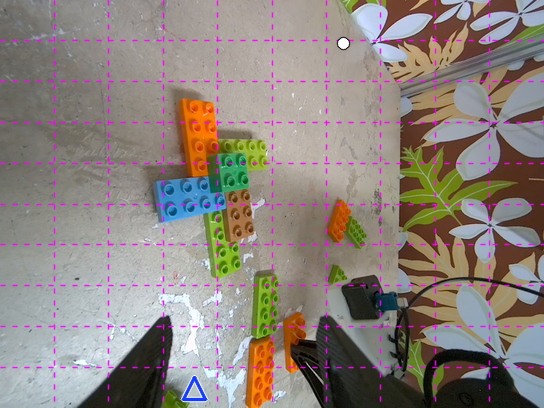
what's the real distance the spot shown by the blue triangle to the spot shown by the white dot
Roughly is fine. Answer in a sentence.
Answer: distance from the spot shown by the blue triangle to the spot shown by the white dot is roughly 551mm
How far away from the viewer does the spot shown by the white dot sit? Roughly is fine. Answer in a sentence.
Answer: The z-distance from the camera to the spot shown by the white dot is 450mm.
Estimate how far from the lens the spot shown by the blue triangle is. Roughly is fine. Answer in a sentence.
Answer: Measured from the camera, the spot shown by the blue triangle is 215mm away.
